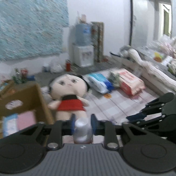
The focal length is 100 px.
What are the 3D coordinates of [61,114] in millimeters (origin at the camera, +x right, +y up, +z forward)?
(-82, -79, 291)

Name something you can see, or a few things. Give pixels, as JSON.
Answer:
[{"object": "silver-capped tube", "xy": [83, 130]}]

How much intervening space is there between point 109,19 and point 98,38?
1.853 feet

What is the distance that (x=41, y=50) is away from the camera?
56.73 inches

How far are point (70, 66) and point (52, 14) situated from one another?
3.087 feet

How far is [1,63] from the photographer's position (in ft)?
3.765

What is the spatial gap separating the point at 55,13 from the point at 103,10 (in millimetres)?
926

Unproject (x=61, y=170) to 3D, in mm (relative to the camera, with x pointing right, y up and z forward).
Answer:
(-13, -42, 37)

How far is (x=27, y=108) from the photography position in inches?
14.32

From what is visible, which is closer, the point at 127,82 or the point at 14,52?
the point at 127,82

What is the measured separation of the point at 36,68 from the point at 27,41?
1.695 ft

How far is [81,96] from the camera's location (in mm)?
341

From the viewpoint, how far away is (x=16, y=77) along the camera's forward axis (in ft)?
4.251

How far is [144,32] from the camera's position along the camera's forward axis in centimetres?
219.2

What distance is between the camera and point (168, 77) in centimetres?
39.6

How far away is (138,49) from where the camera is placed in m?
0.662

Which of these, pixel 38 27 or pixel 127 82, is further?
pixel 38 27

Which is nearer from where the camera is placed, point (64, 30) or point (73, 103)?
point (73, 103)
